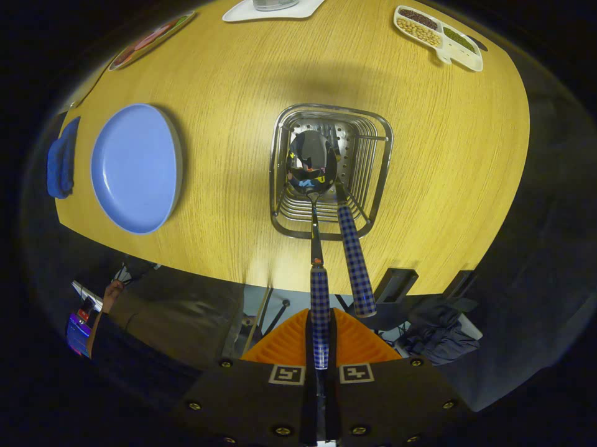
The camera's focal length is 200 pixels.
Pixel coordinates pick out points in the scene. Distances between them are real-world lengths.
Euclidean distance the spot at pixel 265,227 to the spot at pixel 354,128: 17.8 cm
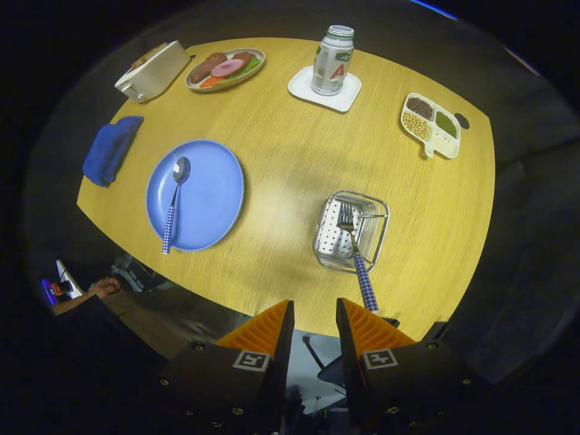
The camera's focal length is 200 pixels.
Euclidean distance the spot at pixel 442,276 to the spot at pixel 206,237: 46.6 cm
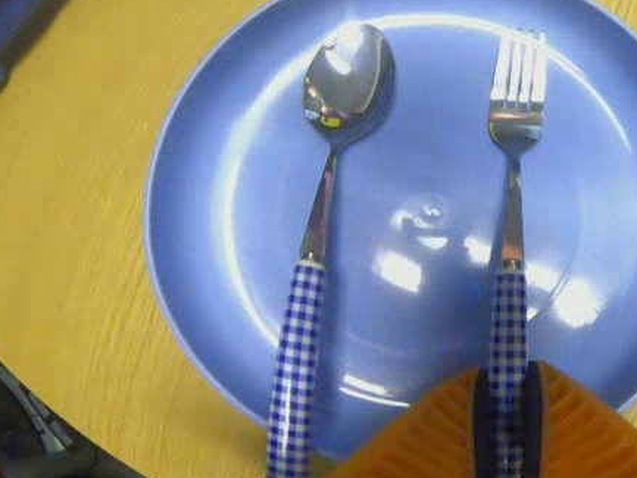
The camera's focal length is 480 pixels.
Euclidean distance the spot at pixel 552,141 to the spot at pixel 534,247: 4.8 cm
